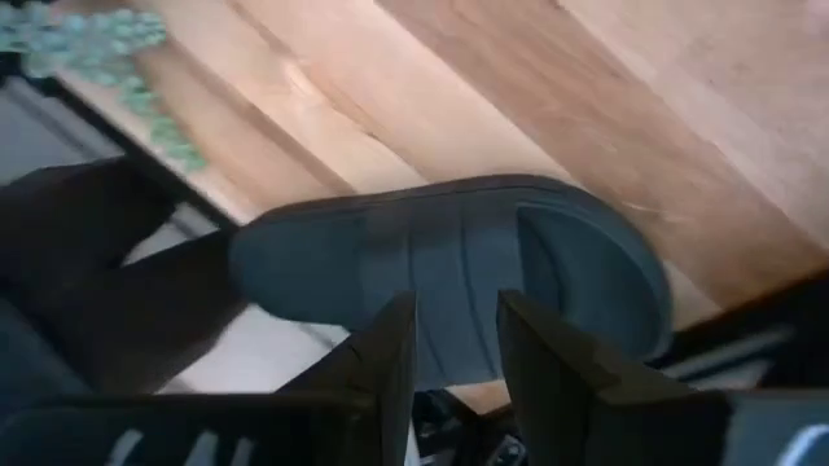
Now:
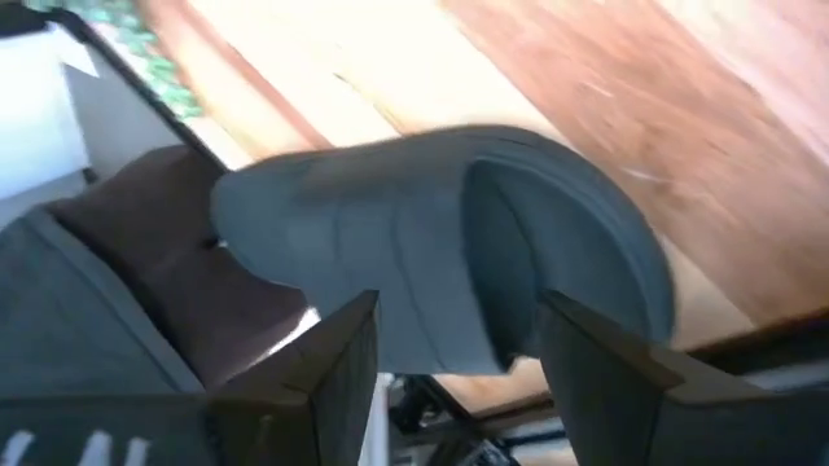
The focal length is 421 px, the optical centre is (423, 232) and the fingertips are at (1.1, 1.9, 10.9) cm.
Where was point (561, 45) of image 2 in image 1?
[576, 115]
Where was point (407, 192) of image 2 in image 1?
[470, 236]
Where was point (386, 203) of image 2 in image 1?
[454, 248]
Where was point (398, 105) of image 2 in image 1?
[422, 154]
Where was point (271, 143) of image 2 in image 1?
[284, 190]
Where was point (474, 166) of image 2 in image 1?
[518, 211]
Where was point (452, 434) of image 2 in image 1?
[467, 436]
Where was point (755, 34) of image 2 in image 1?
[719, 114]
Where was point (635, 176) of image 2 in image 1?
[635, 208]
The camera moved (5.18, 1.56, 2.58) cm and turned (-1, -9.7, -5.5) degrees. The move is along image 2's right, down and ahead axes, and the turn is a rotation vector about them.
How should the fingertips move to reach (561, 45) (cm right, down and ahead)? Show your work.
Same point in image 1: (576, 115)
Lens distortion: small
With the camera's turn undone = (576, 115) rotated by (1, 9.7, 5.5) degrees = (676, 117)
Disparity in x = 676 - 561 = 115 px
Pixels from centre = 676 - 423 = 253 px
Depth = (focal length * move right - pixels from centre * move ahead) / disparity = (421 * 5.18 - 253 * 2.58) / 115 = (2180.78 - 652.74) / 115 = 1528.04 / 115 = 13.3 cm
Right of the camera = (x - centre x) * depth / focal length = (561 - 423) * 13.3 / 421 = 4.4 cm
Down from the camera = (y - centre y) * depth / focal length = (45 - 232) * 13.3 / 421 = -5.9 cm
From the fingertips = (right, down, depth) - fingertips = (4.4, -5.9, 13.3) - (1.1, 1.9, 10.9) = (3.3, -7.8, 2.4) cm
Is that point where the fingertips would close? no
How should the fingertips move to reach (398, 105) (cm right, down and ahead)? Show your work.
Same point in image 1: (422, 154)
Lens distortion: small
With the camera's turn undone = (422, 154) rotated by (1, 9.7, 5.5) degrees = (502, 149)
Disparity in x = 502 - 398 = 104 px
Pixels from centre = 502 - 423 = 79 px
Depth = (focal length * move right - pixels from centre * move ahead) / disparity = (421 * 5.18 - 79 * 2.58) / 104 = (2180.78 - 203.82) / 104 = 1976.96 / 104 = 19.0 cm
Right of the camera = (x - centre x) * depth / focal length = (398 - 423) * 19.0 / 421 = -1.1 cm
Down from the camera = (y - centre y) * depth / focal length = (105 - 232) * 19.0 / 421 = -5.7 cm
From the fingertips = (right, down, depth) - fingertips = (-1.1, -5.7, 19.0) - (1.1, 1.9, 10.9) = (-2.2, -7.6, 8.1) cm
Is that point where the fingertips would close? no
